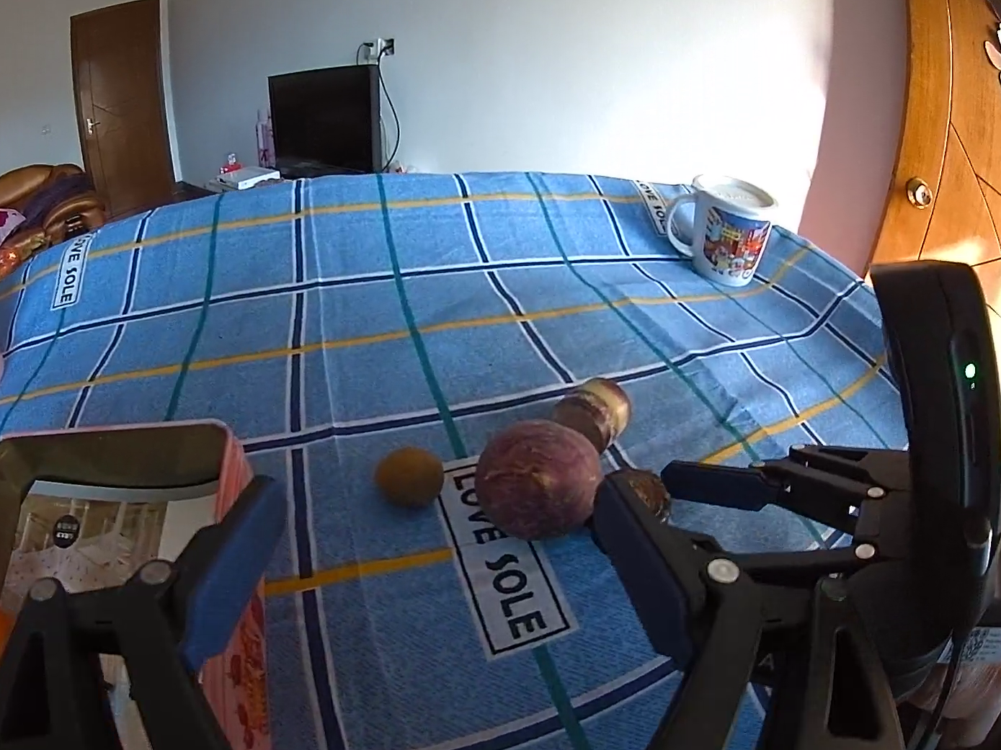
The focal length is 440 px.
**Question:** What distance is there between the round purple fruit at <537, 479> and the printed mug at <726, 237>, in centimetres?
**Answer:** Roughly 35.9 centimetres.

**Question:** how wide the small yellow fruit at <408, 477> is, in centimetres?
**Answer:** 2.9 centimetres, roughly.

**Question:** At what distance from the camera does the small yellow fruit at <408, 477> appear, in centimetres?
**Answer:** Roughly 17.6 centimetres from the viewpoint.

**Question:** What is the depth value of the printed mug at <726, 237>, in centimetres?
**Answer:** Estimated at 34.8 centimetres.

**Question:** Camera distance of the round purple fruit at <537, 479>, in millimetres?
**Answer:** I'd estimate 144 millimetres.

